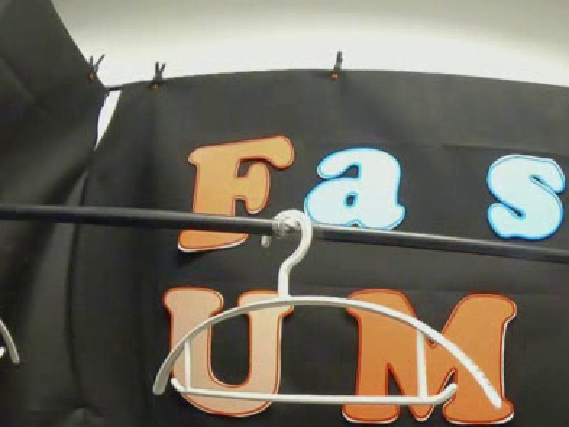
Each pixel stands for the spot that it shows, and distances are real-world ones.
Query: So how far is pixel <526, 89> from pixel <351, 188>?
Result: Roughly 0.61 meters in a straight line.
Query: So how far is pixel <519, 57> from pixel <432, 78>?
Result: Roughly 0.97 meters in a straight line.
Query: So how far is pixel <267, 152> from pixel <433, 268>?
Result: Roughly 0.55 meters in a straight line.
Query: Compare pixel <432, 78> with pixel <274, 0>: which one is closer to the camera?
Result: Closer: pixel <432, 78>
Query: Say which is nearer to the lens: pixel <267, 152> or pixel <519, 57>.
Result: Closer: pixel <267, 152>
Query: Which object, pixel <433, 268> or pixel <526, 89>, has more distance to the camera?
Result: Probably pixel <526, 89>.
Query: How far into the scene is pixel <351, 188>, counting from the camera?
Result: I'd say 1.14 meters.
